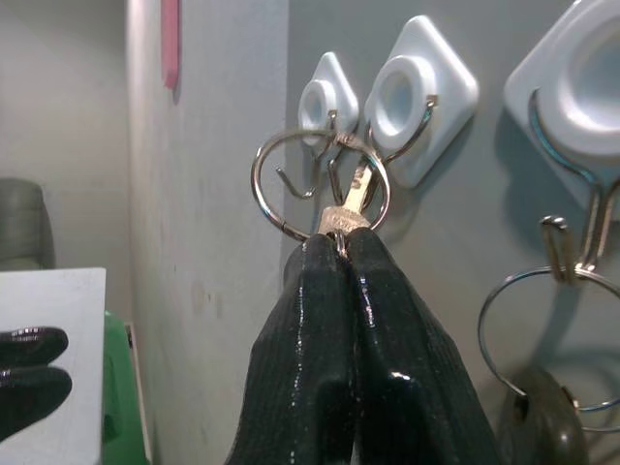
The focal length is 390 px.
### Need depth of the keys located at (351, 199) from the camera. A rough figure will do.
approximately 138 mm

